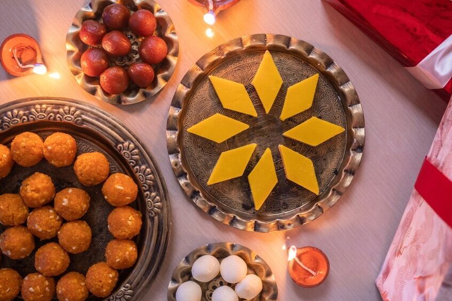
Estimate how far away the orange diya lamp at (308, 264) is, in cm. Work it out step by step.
Edges: (287, 266), (329, 266)
Physical span ≈ 5.3 cm
Span in pixels = 329 - 287 = 42 px
Focal length ≈ 360 px
Depth = focal length · physical span / span in pixels = 360 · 5.3 / 42 = 45.4 cm
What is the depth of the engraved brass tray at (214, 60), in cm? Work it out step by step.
Edges: (166, 133), (365, 133)
Physical span ≈ 25.7 cm
Span in pixels = 365 - 166 = 199 px
Depth = focal length · physical span / span in pixels = 360 · 25.7 / 199 = 46.5 cm
